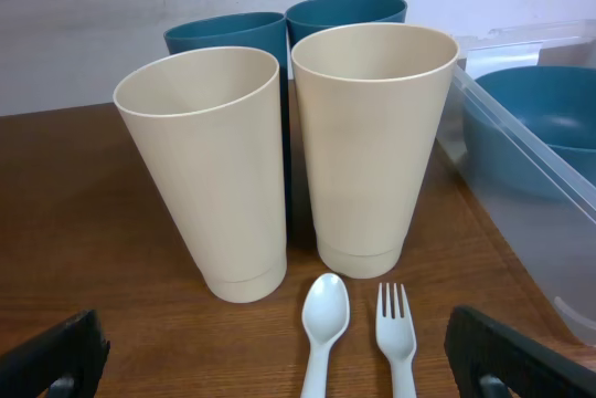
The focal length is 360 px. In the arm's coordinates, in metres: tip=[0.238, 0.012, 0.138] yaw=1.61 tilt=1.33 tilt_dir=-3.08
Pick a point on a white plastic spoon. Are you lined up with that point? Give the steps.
White plastic spoon: at (326, 309)
Going straight down, the gripper lands: below the image
Gap right in the image ≈ 0.019 m
Gap up in the image ≈ 0.095 m
Image right, in the arm's axes = (cos(yaw), sin(yaw)) = (cos(1.61), sin(1.61)) = (-0.039, 0.999)
Image up, in the arm's axes = (-sin(yaw), cos(yaw)) = (-0.999, -0.039)
Move = gap right · image right + gap up · image up = 0.019 · (-0.039, 0.999) + 0.095 · (-0.999, -0.039) = (-0.096, 0.015) m
Goal = tip + move = (0.238, 0.012) + (-0.096, 0.015) = (0.142, 0.027) m
Distance to move = √((-0.096)² + 0.015²) = 0.097 m
Lined up (within 0.02 m)? 0.097 ≥ 0.02, so no
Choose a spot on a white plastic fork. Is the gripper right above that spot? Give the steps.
White plastic fork: at (394, 326)
Going straight down, the gripper lands: below the image
Gap right in the image ≈ 0.064 m
Gap up in the image ≈ 0.081 m
Image right, in the arm's axes = (cos(yaw), sin(yaw)) = (cos(1.61), sin(1.61)) = (-0.039, 0.999)
Image up, in the arm's axes = (-sin(yaw), cos(yaw)) = (-0.999, -0.039)
Move = gap right · image right + gap up · image up = 0.064 · (-0.039, 0.999) + 0.081 · (-0.999, -0.039) = (-0.083, 0.061) m
Goal = tip + move = (0.238, 0.012) + (-0.083, 0.061) = (0.155, 0.073) m
Distance to move = √((-0.083)² + 0.061²) = 0.103 m
Lined up (within 0.02 m)? 0.103 ≥ 0.02, so no
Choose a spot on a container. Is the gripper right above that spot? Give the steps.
Container: at (566, 227)
Going straight down, the gripper lands: below the image
Gap right in the image ≈ 0.157 m
Gap up in the image ≈ 0.093 m
Image right, in the arm's axes = (cos(yaw), sin(yaw)) = (cos(1.61), sin(1.61)) = (-0.039, 0.999)
Image up, in the arm's axes = (-sin(yaw), cos(yaw)) = (-0.999, -0.039)
Move = gap right · image right + gap up · image up = 0.157 · (-0.039, 0.999) + 0.093 · (-0.999, -0.039) = (-0.099, 0.153) m
Goal = tip + move = (0.238, 0.012) + (-0.099, 0.153) = (0.139, 0.165) m
Distance to move = √((-0.099)² + 0.153²) = 0.182 m
Lined up (within 0.02 m)? 0.182 ≥ 0.02, so no
